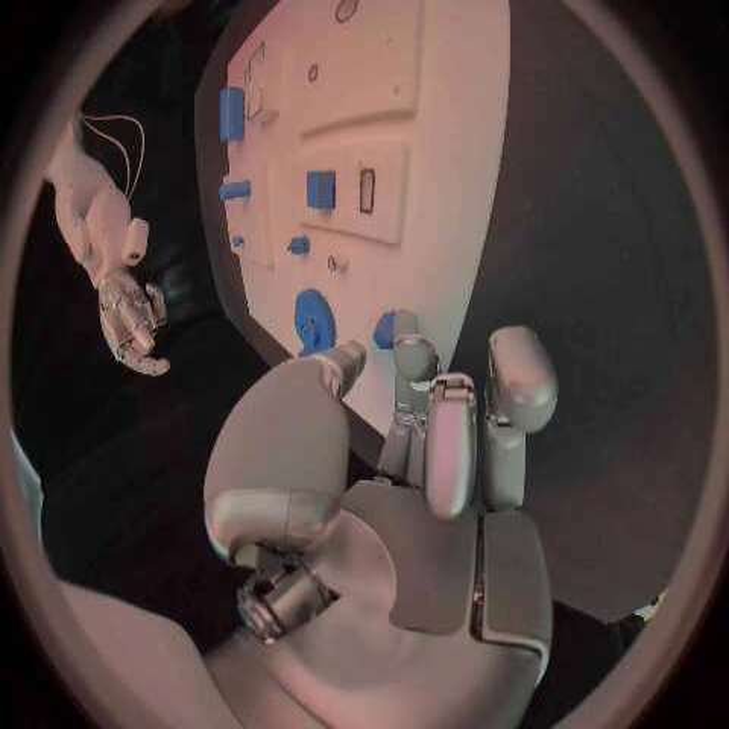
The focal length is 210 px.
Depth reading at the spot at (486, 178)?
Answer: 8.2 cm
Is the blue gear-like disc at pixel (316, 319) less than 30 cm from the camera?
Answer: Yes
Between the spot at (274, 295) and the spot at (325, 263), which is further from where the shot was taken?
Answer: The spot at (274, 295)
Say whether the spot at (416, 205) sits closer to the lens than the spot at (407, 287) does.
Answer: Yes
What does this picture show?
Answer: A grey robot hand reaches toward a pale board holding blue pieces and shaped outlines or holes, with a second robot hand off to the left against a dark background.
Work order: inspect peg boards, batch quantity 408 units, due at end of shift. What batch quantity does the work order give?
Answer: The work order gives a batch quantity of 408 units.
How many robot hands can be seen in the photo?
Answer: There are two robot hands in the photo.
